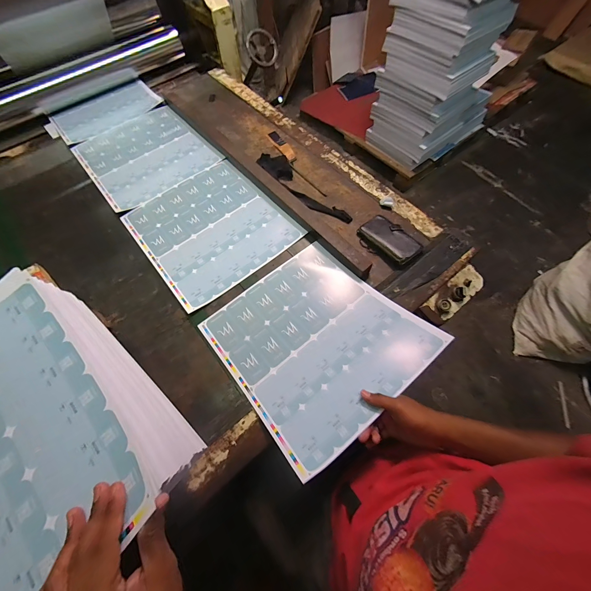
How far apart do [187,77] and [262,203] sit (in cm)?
80.1

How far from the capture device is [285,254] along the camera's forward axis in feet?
2.32

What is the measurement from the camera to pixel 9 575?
253 mm

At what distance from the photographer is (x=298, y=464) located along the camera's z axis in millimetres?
441

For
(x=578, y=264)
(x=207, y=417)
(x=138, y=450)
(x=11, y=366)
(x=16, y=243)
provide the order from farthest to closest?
(x=578, y=264) → (x=16, y=243) → (x=207, y=417) → (x=11, y=366) → (x=138, y=450)

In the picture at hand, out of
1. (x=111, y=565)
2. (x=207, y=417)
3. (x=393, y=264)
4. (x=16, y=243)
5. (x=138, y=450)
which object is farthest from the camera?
(x=16, y=243)

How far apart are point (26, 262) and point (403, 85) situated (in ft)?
6.09

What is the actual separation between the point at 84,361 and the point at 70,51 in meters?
1.21

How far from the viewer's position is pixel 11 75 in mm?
926

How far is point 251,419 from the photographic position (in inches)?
20.60

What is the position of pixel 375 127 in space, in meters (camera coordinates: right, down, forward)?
(0.525, -1.096, 1.795)

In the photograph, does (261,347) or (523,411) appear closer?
(261,347)

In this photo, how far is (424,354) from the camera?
50.7 cm

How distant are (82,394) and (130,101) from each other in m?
1.17

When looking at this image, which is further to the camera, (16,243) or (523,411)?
(523,411)

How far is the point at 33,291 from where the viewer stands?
1.214ft

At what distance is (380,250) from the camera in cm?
69.0

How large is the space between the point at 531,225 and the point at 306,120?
5.719ft

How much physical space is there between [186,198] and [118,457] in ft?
2.27

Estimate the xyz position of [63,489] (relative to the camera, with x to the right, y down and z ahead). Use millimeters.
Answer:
(-234, 196, 277)

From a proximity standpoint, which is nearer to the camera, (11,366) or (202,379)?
(11,366)

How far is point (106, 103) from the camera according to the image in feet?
3.38

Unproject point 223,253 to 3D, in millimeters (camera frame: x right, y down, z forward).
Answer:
(-186, -108, 712)
